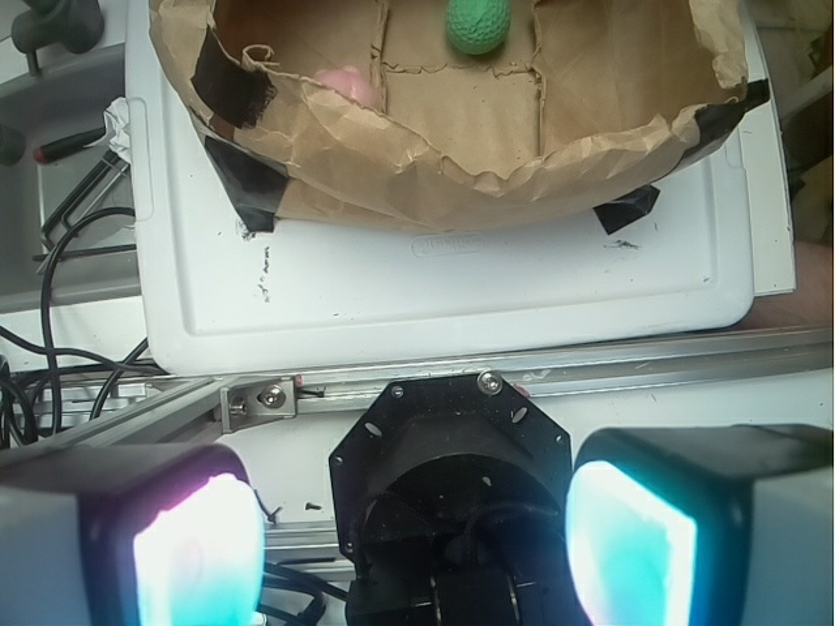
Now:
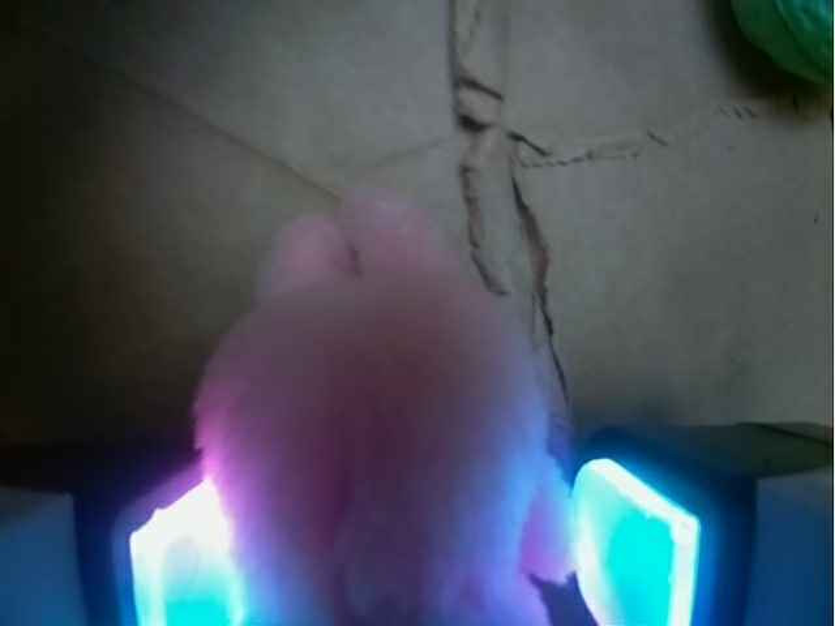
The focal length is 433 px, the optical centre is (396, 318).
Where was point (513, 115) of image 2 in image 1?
[384, 66]
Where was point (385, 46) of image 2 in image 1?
[355, 46]
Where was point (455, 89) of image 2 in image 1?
[371, 58]
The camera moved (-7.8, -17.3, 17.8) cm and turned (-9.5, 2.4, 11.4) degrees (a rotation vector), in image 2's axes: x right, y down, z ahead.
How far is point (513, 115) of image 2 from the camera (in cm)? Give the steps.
In image 1: (384, 66)
Lens distortion: small
Corrected for the turn = (384, 66) rotated by (9.5, -2.4, -11.4) degrees = (300, -32)
Shift in x = 300 − 513 = -213 px
Pixels from centre = 300 − 396 = -96 px
Depth = (focal length × move right − pixels from centre × move ahead) / shift = (433 × (-7.8) − (-96) × 17.8) / (-213) = (-3377.4 − (-1708.8)) / (-213) = -1668.6 / (-213) = 7.8 cm
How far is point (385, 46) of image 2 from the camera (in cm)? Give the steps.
In image 1: (355, 46)
Lens distortion: too large to triangulate
Depth by eye ≈ 7.4 cm
